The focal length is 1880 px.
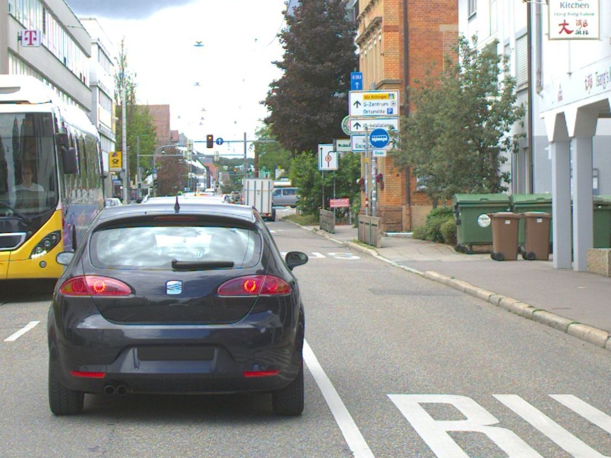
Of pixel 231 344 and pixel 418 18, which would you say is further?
pixel 418 18

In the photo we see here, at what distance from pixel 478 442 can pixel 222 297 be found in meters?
1.85

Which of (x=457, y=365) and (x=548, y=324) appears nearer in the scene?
(x=457, y=365)

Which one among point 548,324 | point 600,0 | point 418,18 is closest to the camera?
point 548,324

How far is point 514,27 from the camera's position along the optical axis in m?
52.4

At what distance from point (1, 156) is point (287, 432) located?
1631 centimetres

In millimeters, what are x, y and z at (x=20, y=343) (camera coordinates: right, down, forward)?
(-2951, 1177, 19382)

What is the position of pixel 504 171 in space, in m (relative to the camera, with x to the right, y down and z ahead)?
(5.00, -1.44, 47.54)

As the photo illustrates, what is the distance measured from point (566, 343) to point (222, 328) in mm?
8409

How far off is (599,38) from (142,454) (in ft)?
65.9

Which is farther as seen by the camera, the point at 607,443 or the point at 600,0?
the point at 600,0

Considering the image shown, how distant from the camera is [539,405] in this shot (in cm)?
1388

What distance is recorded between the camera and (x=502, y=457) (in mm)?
11065

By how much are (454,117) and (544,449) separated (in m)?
36.3

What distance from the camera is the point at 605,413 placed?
13.3m

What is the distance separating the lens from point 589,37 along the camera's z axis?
97.5ft

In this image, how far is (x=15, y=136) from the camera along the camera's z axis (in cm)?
2751

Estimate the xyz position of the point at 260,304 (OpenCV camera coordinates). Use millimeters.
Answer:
(-284, 472, 11897)

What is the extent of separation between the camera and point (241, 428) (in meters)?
12.3

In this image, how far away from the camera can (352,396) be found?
46.7 ft

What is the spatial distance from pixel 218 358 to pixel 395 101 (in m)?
53.4

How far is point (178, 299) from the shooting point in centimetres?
1187

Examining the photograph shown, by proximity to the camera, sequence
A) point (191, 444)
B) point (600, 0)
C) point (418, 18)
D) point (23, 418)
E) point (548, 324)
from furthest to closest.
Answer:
point (418, 18) → point (600, 0) → point (548, 324) → point (23, 418) → point (191, 444)
